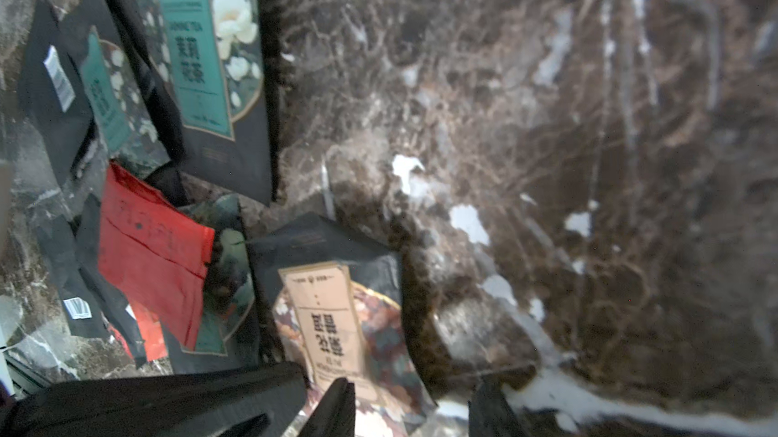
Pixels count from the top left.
what correction lines the end effector up with the barcode near 52,62? horizontal and vertical
Answer in mm. 222 left / 81 up
Tell me whether the jaws would still fall short of the barcode near 52,62 once pushed 70 millimetres along their axis. Yes or no? yes
